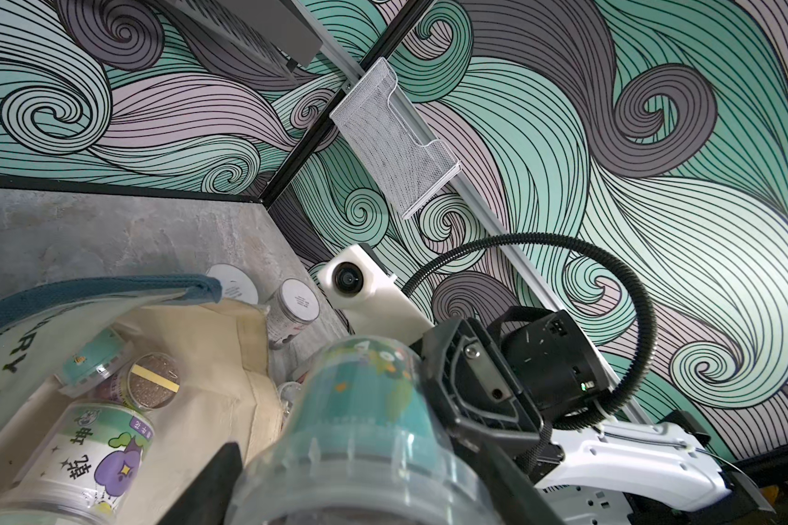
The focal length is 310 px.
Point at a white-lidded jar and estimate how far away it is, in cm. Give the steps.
Location: (294, 303)
Edge pixels: (271, 295), (301, 330)
Apparent size = sqrt((301 - 271)**2 + (330 - 295)**2) = 46 px
Actual size ~ 7.9 cm
Depth = focal length * actual size / apparent size = 310 * 7.9 / 46 = 53.2 cm
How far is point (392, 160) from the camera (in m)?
0.660
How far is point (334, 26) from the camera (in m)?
0.588
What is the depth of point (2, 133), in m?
0.400
